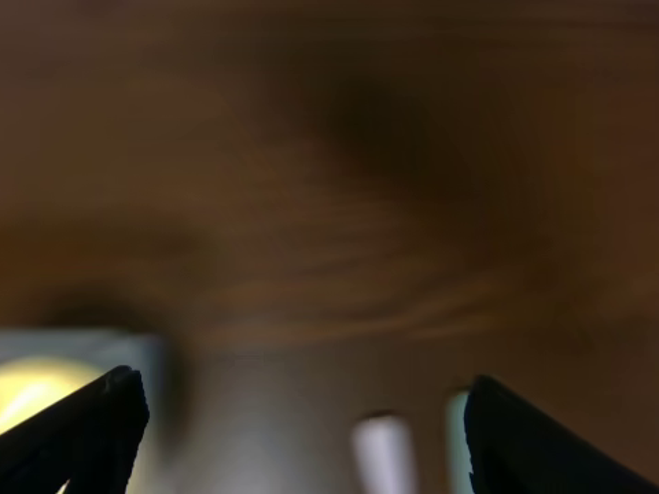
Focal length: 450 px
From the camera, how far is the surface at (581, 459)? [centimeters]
6.3 cm

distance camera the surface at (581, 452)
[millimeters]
65 mm

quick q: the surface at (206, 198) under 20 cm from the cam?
No

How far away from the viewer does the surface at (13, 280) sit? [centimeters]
27.5 cm

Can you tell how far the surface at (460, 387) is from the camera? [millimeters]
292 mm

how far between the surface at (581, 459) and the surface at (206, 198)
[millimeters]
261 mm

